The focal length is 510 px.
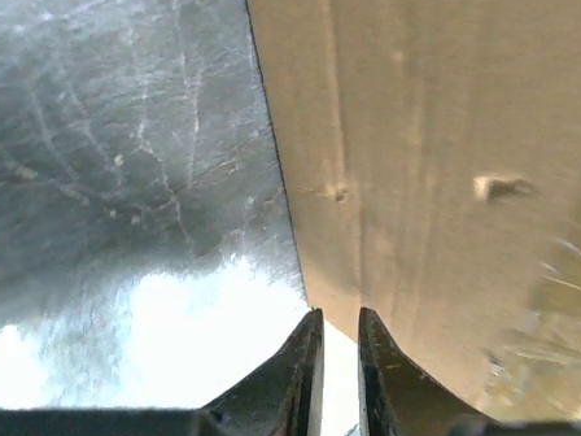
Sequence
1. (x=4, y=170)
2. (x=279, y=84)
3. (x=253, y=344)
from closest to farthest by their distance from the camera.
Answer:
(x=4, y=170), (x=279, y=84), (x=253, y=344)

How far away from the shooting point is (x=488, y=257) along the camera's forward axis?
95 millimetres

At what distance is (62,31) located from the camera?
0.261ft

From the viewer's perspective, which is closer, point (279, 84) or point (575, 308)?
point (575, 308)

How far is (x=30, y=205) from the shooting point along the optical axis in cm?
8.9

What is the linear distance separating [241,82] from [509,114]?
58 mm

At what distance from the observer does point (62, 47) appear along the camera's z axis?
81mm

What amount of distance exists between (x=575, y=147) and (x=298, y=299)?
4.97 inches

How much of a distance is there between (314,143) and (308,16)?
31mm

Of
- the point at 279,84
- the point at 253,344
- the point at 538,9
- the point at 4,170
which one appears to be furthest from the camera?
the point at 253,344

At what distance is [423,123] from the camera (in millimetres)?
86

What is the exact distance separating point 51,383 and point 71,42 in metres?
0.072

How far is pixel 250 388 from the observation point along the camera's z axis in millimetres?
87

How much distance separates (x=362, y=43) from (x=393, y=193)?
0.033 meters

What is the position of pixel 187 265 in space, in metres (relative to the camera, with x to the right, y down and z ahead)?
(-0.025, 0.012, 0.127)

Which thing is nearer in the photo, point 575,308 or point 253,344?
point 575,308

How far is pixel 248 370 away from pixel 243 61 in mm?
113

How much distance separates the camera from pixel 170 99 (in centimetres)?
9.9

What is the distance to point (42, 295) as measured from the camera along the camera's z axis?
0.100 m

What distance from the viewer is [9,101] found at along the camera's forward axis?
0.079 meters

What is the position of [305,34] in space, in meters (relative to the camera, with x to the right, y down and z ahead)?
(0.003, -0.033, 0.094)

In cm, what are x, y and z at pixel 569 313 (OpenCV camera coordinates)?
(5.1, 1.7, 8.6)
